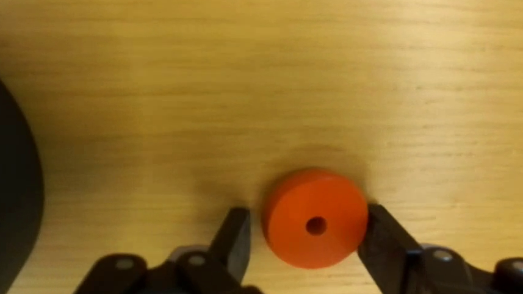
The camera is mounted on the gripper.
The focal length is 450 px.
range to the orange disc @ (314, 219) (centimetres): 16
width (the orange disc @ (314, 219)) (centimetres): 4
